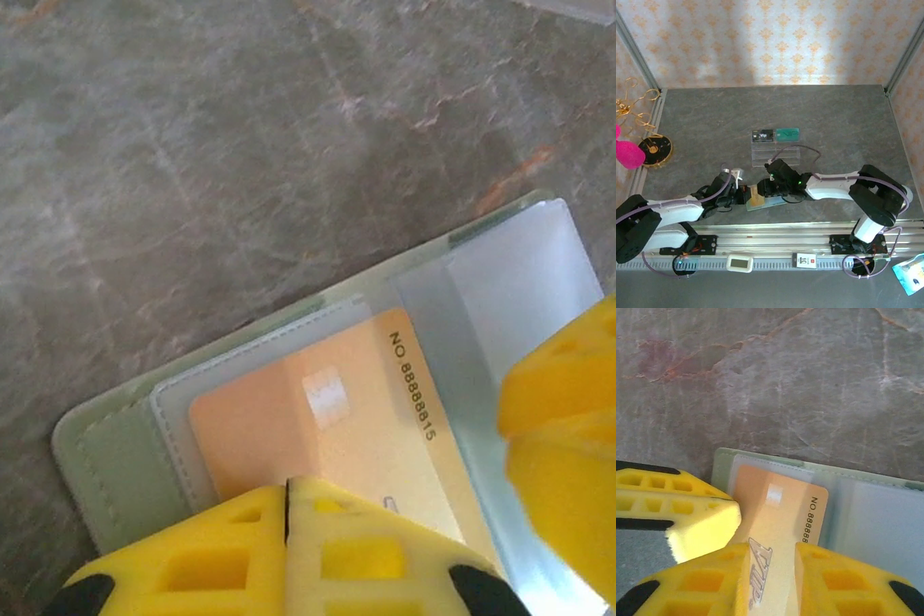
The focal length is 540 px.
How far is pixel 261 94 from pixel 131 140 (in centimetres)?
3.2

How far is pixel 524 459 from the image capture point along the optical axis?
8.8 centimetres

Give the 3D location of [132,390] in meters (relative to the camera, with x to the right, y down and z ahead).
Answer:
(-0.030, 0.014, 0.089)

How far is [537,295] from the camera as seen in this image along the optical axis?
5.81 inches

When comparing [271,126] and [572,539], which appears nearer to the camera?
[572,539]

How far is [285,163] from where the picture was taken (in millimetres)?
114

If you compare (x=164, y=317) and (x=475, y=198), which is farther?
(x=475, y=198)

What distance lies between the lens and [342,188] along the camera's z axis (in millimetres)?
123

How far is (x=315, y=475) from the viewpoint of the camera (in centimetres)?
10.3

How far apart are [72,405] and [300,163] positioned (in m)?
0.068

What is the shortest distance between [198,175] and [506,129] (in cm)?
10.9

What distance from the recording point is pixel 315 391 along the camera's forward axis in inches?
4.22

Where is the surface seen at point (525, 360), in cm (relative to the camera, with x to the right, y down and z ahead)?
(4.4, 1.1, 10.9)

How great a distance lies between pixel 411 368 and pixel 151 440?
59mm

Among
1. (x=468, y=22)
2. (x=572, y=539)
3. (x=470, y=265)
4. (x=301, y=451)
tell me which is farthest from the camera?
(x=468, y=22)

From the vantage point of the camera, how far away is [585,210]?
0.190 m

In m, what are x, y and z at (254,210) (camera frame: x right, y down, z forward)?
(-0.011, -0.020, 0.108)

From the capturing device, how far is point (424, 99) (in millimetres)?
144

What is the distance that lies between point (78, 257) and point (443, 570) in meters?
0.070

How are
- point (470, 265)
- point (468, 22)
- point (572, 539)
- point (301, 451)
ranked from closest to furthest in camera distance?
point (572, 539) → point (301, 451) → point (470, 265) → point (468, 22)

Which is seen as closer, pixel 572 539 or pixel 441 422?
pixel 572 539

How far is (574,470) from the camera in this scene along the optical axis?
0.079 m

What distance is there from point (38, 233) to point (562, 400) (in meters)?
0.098
